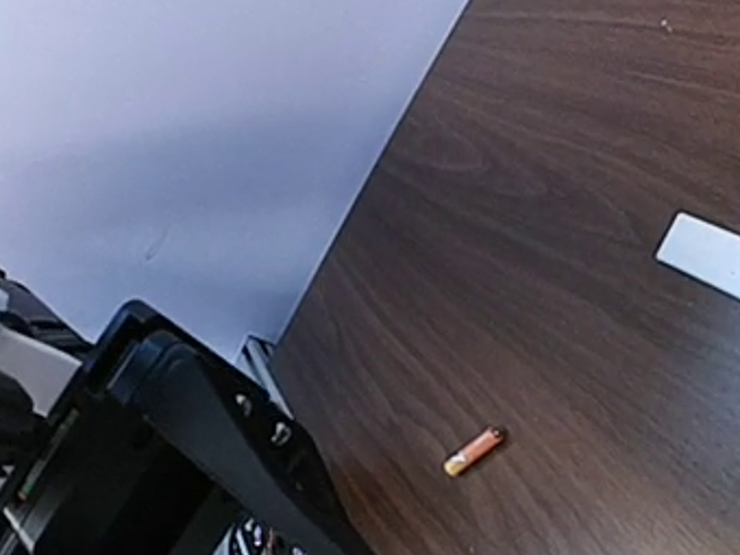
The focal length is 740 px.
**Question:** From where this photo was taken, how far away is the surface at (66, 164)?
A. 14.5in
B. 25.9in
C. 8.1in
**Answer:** B

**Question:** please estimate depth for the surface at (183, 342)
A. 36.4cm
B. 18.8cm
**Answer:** B

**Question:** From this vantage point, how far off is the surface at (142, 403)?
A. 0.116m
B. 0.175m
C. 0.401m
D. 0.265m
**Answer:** B

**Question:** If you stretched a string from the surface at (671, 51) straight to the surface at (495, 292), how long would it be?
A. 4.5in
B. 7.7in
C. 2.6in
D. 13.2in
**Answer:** B

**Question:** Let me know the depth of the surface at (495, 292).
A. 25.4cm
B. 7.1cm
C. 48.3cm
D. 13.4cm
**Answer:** C

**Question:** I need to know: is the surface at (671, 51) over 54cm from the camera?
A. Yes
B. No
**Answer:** B

